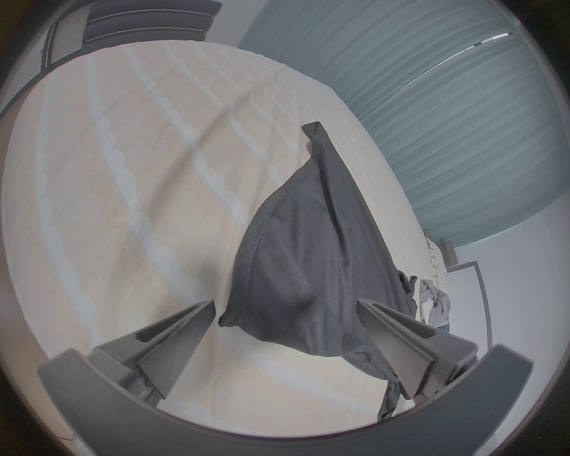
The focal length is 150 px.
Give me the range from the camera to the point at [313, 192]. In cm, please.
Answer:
21.1 cm.
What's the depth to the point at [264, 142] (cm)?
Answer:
Depth: 19.1 cm.
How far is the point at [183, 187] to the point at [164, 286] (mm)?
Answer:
Somewhere around 77 mm.
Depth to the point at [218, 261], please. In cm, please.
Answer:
Maybe 10.9 cm.
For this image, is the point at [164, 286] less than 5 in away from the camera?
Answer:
yes
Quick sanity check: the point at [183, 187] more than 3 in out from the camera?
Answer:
yes
